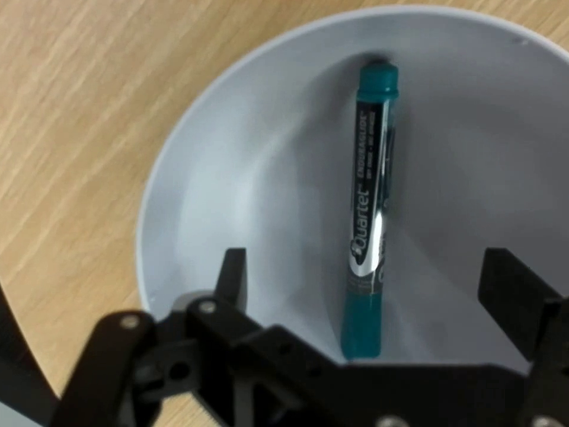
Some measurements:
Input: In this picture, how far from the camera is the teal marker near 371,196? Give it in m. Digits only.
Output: 0.18
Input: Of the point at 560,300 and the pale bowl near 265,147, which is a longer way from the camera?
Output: pale bowl near 265,147
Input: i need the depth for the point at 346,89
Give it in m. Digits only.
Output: 0.17
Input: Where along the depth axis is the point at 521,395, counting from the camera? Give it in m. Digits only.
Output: 0.08
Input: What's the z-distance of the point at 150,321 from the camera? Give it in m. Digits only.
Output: 0.11
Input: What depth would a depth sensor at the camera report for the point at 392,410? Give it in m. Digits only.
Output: 0.07
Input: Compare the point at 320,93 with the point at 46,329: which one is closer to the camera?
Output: point at 320,93
